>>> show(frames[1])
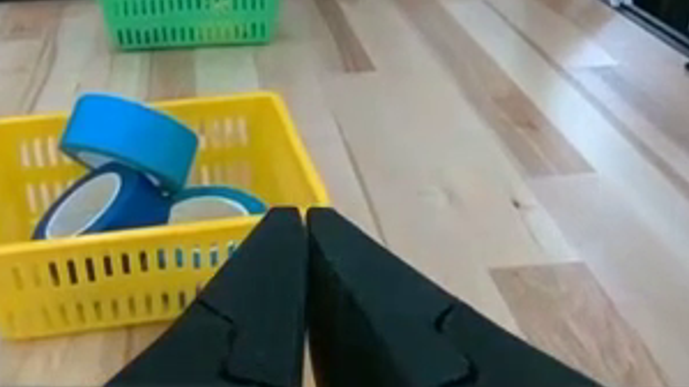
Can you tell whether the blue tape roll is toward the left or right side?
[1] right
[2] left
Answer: 2
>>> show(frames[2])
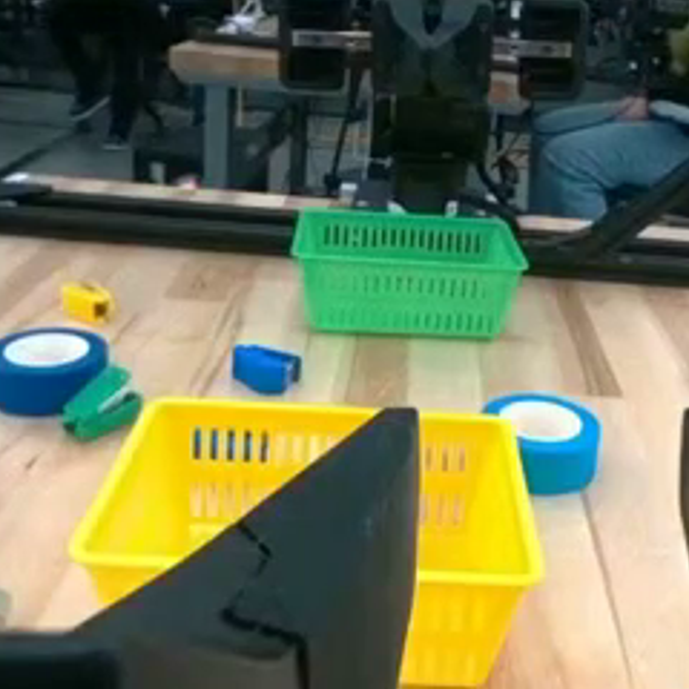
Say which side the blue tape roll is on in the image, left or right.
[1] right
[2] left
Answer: 1
